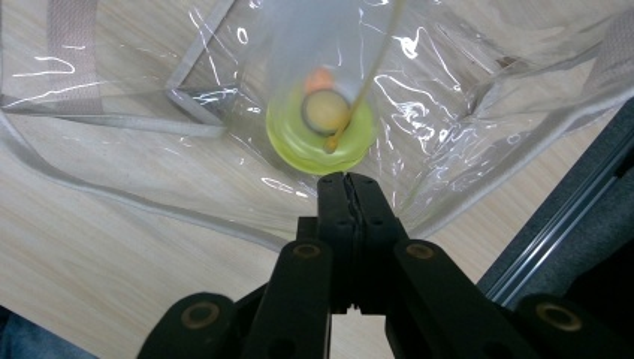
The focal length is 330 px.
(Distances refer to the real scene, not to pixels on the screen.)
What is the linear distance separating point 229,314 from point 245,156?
0.25 metres

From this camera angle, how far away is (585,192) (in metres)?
1.07

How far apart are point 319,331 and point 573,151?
1.280 ft

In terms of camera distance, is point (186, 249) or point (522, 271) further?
point (522, 271)

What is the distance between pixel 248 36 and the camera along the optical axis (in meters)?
0.28

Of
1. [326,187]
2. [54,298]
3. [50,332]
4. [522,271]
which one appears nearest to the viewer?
[326,187]

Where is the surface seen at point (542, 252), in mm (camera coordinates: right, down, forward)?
(762, 247, 1089)

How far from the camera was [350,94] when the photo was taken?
293 millimetres

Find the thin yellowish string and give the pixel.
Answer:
[380,62]

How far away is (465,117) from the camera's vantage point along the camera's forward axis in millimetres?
310

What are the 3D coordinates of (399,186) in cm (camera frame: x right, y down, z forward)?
(8.1, 0.7, 31.4)

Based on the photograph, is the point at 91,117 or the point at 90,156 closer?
the point at 91,117

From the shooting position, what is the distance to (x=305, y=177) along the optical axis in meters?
0.30

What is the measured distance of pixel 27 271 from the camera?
0.942 feet

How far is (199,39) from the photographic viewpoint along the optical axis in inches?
10.79

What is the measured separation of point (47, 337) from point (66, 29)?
335 mm

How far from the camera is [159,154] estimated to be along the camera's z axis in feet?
0.94

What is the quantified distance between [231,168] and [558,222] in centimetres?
119.2
